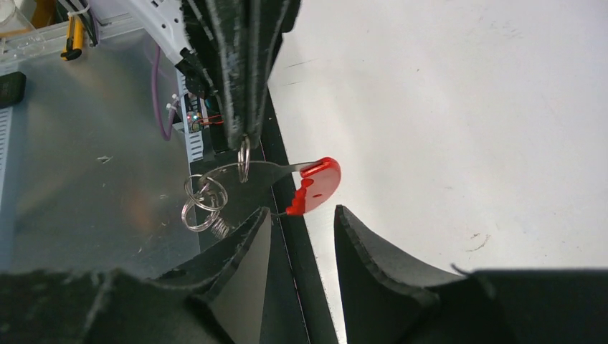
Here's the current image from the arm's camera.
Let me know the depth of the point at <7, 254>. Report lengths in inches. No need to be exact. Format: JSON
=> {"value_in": 20}
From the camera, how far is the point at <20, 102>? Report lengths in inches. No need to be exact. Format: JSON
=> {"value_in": 24}
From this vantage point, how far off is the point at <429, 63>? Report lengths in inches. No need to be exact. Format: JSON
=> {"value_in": 22}
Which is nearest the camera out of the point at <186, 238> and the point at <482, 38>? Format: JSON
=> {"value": "point at <186, 238>"}
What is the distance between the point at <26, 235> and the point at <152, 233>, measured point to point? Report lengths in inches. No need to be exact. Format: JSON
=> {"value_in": 9}
